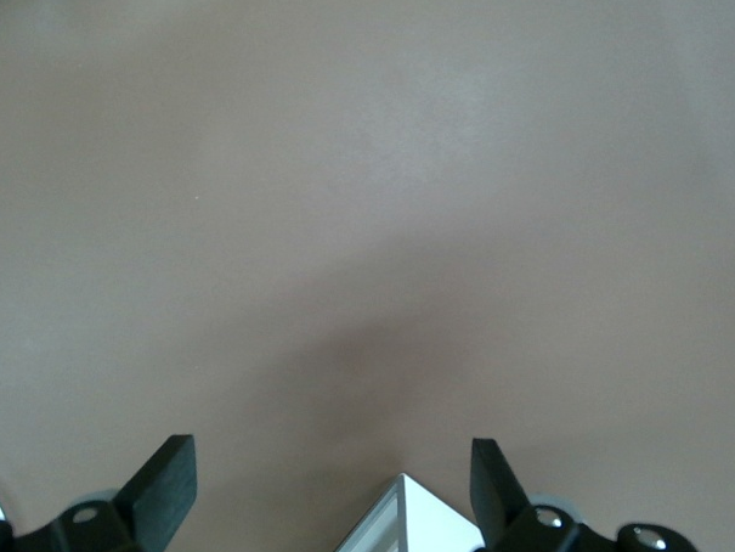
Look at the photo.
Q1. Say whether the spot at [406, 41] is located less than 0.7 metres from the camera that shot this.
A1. Yep

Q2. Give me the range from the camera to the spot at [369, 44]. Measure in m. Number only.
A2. 0.410

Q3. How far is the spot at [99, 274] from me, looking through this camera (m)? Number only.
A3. 0.455

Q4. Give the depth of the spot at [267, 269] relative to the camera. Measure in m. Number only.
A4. 0.447

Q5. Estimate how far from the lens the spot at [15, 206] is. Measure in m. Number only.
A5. 0.448

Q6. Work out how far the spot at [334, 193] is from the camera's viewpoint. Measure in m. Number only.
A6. 0.432

